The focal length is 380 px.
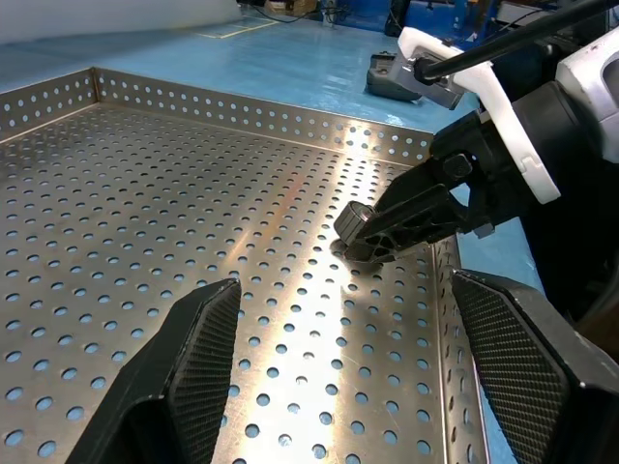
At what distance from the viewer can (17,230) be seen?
24.3 cm

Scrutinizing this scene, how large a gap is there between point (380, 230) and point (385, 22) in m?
1.114

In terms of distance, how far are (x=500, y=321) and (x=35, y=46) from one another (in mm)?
765

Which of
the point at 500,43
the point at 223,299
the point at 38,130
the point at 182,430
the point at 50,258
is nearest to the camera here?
the point at 182,430

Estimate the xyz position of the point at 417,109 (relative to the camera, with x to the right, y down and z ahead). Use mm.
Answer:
(159, -190, 562)

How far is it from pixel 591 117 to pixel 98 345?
24.9 centimetres

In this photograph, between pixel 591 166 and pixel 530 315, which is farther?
pixel 591 166

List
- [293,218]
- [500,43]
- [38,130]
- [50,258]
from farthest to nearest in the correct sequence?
[38,130]
[293,218]
[50,258]
[500,43]

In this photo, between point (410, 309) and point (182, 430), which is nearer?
point (182, 430)

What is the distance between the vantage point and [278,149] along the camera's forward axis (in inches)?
15.50

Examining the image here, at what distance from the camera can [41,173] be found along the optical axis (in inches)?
11.97

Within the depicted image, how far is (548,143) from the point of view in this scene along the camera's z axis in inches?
6.71

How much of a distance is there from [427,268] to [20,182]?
311 millimetres

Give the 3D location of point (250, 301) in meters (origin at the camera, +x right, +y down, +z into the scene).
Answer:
(-0.034, 0.037, 0.219)

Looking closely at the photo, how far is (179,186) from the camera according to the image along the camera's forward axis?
309mm

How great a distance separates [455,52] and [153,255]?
0.205 m

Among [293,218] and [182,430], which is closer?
[182,430]

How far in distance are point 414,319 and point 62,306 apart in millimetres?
194

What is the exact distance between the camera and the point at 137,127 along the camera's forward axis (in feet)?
1.287

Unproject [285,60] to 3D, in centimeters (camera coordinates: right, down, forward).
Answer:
(-4.7, -33.3, 70.8)

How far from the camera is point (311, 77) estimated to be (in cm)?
63.3

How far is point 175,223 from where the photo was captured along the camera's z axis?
0.268 meters

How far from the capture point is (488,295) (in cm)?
8.7
